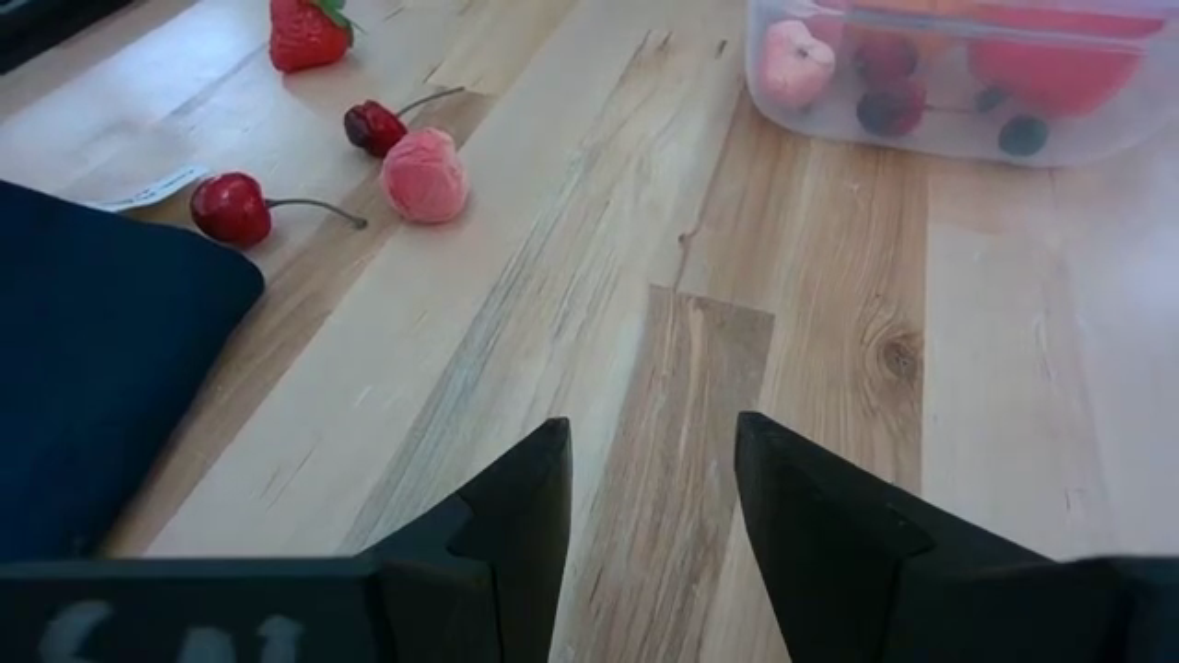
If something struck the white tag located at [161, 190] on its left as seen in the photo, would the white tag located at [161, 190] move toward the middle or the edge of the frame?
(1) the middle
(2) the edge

(1) the middle

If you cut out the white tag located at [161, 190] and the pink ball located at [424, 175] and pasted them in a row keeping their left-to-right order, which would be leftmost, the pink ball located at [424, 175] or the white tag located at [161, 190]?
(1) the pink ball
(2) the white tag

(2) the white tag

